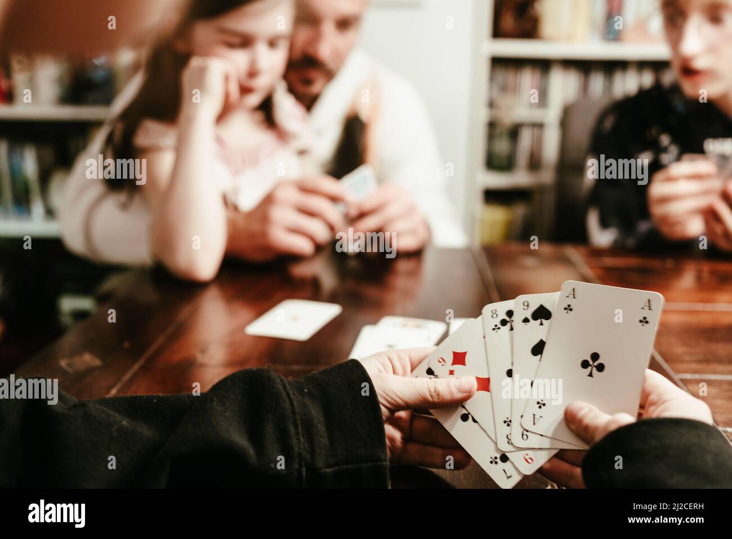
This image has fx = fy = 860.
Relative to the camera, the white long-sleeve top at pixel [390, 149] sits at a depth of 4.3 feet.
